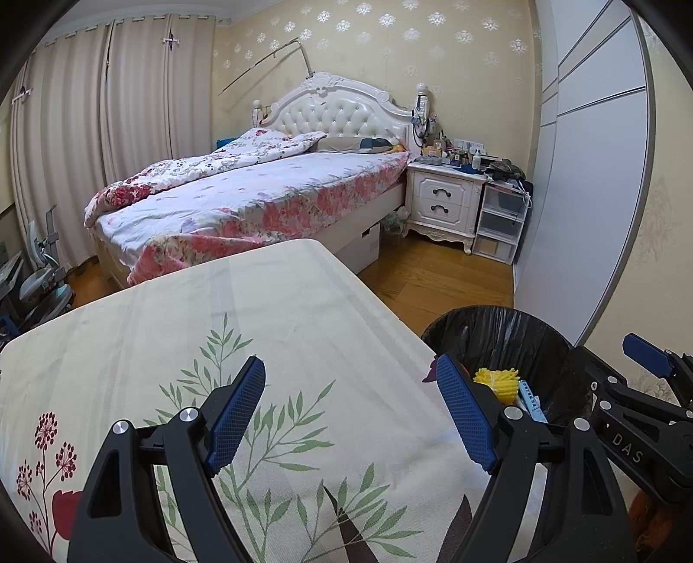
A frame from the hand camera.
**Question:** Say which is more distant from the camera: the spot at x=331, y=488 or the leaf-printed tablecloth at pixel x=217, y=312. Answer in a sentence.
**Answer:** Of the pair the spot at x=331, y=488 and the leaf-printed tablecloth at pixel x=217, y=312, the one farther out is the leaf-printed tablecloth at pixel x=217, y=312.

**Question:** Could you tell me how far apart the spot at x=557, y=312 and the leaf-printed tablecloth at pixel x=217, y=312 really are in centimeters? Roughly is fine. Answer in a sentence.
**Answer:** The Euclidean distance from the spot at x=557, y=312 to the leaf-printed tablecloth at pixel x=217, y=312 measures 82 cm.

**Question:** What's the distance from my viewpoint to the spot at x=309, y=346 in centimeters? Roughly is fine. Answer in a sentence.
**Answer:** Relative to the camera, the spot at x=309, y=346 sits at a depth of 24 cm.

